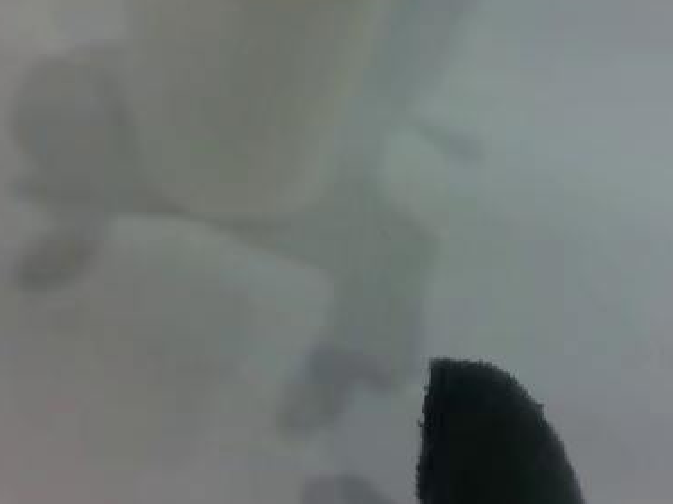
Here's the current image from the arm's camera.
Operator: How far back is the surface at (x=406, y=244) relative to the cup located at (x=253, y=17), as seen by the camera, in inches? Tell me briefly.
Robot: Something like 2.9 inches.
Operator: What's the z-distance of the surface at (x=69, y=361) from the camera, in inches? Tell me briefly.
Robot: Somewhere near 9.7 inches.
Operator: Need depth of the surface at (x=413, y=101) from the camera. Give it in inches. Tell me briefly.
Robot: Depth: 13.3 inches.
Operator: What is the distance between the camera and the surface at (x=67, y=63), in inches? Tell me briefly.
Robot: 12.4 inches, roughly.
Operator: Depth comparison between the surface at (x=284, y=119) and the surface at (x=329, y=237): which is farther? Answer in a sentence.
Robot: The surface at (x=329, y=237) is deeper.
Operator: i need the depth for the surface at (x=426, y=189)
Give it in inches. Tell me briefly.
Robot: Close to 12.3 inches.
